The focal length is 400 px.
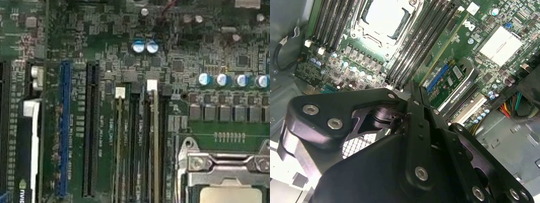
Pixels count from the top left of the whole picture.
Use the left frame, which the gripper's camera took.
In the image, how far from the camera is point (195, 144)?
0.28m

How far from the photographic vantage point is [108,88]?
0.908ft

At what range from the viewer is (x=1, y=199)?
0.27m

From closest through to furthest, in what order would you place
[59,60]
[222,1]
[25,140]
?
1. [25,140]
2. [59,60]
3. [222,1]

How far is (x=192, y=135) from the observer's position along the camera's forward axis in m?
0.28

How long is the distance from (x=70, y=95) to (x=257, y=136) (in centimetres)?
13.3

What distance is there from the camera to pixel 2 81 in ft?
0.89

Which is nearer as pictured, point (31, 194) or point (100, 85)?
point (31, 194)

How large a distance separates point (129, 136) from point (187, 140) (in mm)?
40

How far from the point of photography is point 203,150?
282mm

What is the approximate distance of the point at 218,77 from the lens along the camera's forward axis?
0.897 ft

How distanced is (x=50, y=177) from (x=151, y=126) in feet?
0.26

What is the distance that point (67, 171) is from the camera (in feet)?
0.91

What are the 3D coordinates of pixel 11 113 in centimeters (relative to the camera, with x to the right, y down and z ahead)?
(-8.4, 0.8, 27.4)

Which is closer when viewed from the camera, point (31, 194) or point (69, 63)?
point (31, 194)

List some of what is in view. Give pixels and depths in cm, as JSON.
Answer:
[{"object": "similar green stick", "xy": [121, 148], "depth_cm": 27.8}, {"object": "green motherboard", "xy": [214, 41], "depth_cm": 28.0}]

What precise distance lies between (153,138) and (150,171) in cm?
2.2

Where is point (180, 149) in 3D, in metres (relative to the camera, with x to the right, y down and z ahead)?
(0.031, 0.033, 0.280)
